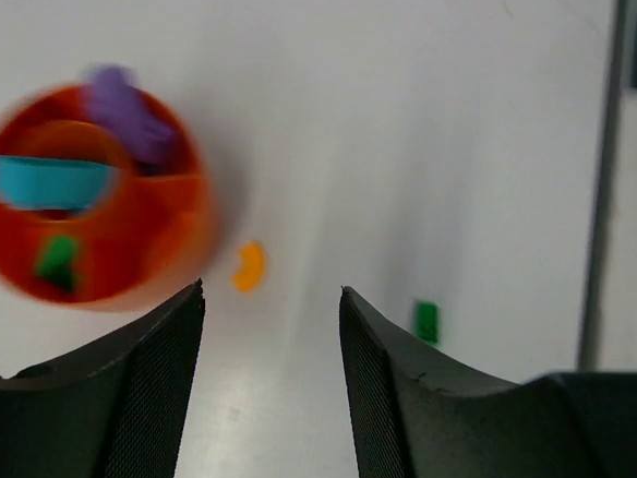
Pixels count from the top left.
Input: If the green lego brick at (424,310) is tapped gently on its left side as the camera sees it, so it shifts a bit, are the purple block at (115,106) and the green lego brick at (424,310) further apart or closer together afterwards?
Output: Further apart
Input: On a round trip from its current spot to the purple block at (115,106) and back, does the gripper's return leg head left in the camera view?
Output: No
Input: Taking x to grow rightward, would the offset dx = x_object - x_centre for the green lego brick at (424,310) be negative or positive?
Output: Positive
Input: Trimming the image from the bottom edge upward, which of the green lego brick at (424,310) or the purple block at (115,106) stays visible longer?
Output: The purple block
